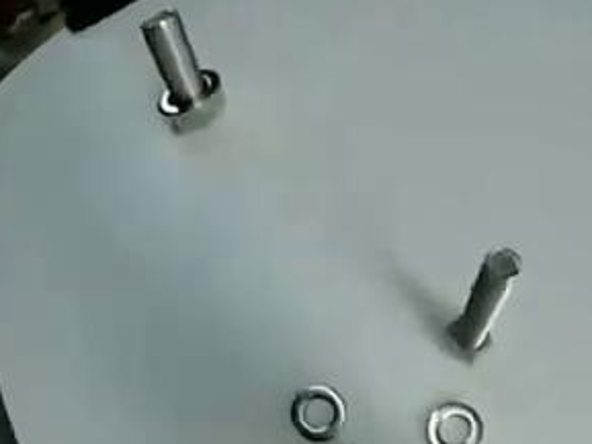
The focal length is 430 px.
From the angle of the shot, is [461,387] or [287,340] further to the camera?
[287,340]

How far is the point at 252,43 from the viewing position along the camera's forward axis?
268 mm

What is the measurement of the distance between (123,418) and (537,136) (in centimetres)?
22.1

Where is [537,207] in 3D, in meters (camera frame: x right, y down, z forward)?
(0.099, -0.010, 0.161)

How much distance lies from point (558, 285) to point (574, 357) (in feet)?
0.096

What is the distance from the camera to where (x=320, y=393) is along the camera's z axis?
139mm

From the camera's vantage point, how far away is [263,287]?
0.547ft

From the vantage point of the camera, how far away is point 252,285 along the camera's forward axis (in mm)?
168

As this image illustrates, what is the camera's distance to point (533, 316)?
0.137m

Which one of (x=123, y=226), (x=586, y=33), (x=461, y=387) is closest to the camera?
(x=461, y=387)

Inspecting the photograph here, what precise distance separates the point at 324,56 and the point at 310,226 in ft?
0.393

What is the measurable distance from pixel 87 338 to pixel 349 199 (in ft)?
0.428

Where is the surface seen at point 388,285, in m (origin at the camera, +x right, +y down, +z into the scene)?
(0.034, 0.023, 0.155)

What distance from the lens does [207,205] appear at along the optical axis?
19.6 centimetres

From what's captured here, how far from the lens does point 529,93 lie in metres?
0.201

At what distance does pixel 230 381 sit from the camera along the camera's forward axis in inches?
5.86

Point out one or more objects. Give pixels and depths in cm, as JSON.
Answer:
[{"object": "stud", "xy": [486, 299], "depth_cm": 10.1}]
